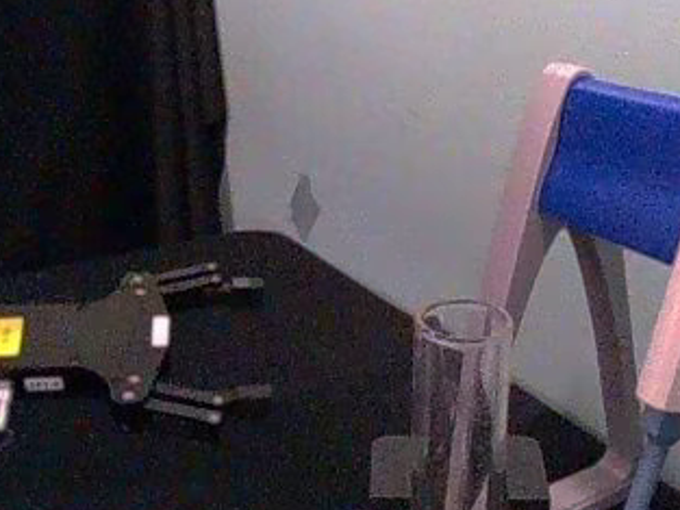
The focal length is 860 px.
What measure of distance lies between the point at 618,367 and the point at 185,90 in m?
0.688

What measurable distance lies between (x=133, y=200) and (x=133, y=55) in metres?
0.182

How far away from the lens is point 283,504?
20.99 inches

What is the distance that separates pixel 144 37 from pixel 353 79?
1.145 feet

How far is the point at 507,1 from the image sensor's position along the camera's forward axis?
575 mm

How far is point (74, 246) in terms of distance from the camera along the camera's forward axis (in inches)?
42.64

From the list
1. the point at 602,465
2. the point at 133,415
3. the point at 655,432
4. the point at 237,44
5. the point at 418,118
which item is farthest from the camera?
the point at 237,44

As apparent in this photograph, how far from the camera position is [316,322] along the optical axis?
766mm

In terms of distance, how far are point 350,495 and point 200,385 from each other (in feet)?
0.598

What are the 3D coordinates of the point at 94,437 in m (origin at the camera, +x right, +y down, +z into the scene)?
(-0.165, 0.123, 0.606)

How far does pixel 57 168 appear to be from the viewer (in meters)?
1.043

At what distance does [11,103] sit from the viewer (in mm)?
995

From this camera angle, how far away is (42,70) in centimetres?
99.8

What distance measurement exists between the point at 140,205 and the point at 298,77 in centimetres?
33.7

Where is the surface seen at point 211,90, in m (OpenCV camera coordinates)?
(-0.152, -0.199, 1.033)

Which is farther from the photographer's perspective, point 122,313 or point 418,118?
point 418,118

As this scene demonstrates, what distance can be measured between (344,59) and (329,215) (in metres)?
0.169

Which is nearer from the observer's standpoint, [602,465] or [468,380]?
[468,380]

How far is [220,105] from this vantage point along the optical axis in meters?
1.042

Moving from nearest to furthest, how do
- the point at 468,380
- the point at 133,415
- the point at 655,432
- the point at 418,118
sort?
the point at 468,380 < the point at 655,432 < the point at 133,415 < the point at 418,118

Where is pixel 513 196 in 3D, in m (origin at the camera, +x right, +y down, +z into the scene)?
(0.086, -0.029, 0.416)

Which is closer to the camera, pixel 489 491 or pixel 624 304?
pixel 489 491

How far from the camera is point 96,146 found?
3.464 feet
